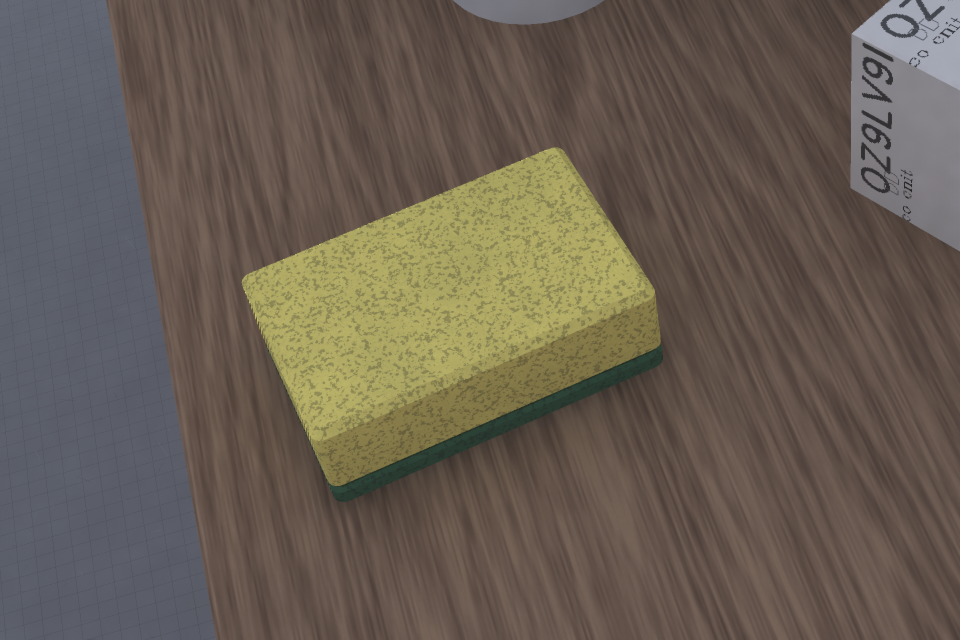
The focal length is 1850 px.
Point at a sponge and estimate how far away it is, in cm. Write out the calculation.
Pixel: (454, 321)
Edge pixels: (287, 392), (624, 245)
Size in the image = sqrt((624 - 287)^2 + (392 - 245)^2) = 368 px
Physical size ≈ 8.7 cm
Depth = focal length * physical size / size in the image = 1850 * 8.7 / 368 = 43.7 cm
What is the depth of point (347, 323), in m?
0.437
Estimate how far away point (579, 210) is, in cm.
44.8
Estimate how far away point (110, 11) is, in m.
0.568
